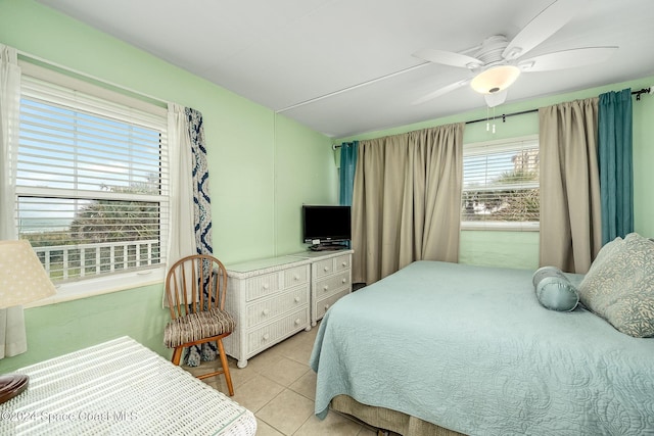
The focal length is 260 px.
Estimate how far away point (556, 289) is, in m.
1.464
